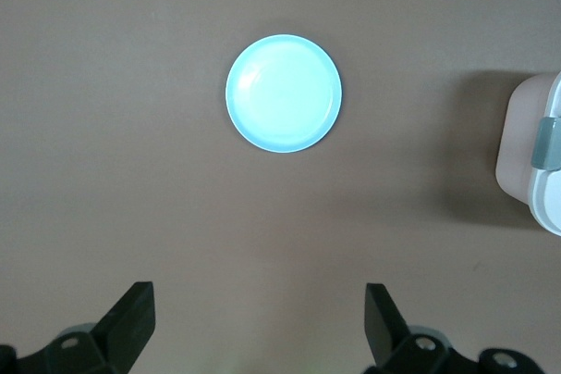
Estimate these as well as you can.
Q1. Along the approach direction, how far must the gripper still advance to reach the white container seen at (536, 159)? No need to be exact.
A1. 29 cm

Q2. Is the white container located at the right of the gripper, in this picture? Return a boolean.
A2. true

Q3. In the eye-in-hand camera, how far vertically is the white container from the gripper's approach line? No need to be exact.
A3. up: 5 cm

